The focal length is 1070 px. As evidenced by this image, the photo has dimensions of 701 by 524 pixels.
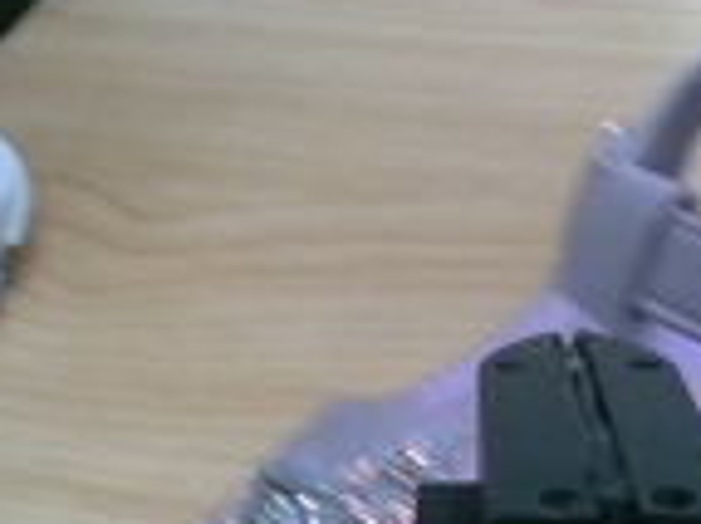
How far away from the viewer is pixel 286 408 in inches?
8.31

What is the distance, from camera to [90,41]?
335 mm

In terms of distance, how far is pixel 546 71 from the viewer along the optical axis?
28.0 centimetres

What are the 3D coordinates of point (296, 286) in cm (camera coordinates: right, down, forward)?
(-1.1, 0.6, 23.7)

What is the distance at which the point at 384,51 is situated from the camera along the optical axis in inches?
11.85

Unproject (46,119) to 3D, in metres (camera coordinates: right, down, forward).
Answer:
(-0.082, -0.038, 0.307)

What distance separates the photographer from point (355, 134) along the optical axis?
0.275 meters

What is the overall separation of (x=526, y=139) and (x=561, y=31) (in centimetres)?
4.8

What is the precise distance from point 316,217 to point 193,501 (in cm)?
8.0

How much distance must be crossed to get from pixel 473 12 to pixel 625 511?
0.820 feet

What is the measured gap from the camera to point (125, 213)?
26.9 centimetres

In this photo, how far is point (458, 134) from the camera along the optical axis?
0.267 metres

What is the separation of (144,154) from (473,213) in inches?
3.63

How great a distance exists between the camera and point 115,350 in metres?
0.233

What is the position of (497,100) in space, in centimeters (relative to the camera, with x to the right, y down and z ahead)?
(3.8, -4.1, 27.5)

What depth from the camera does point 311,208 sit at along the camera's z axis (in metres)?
0.256

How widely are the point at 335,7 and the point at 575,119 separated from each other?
94 millimetres
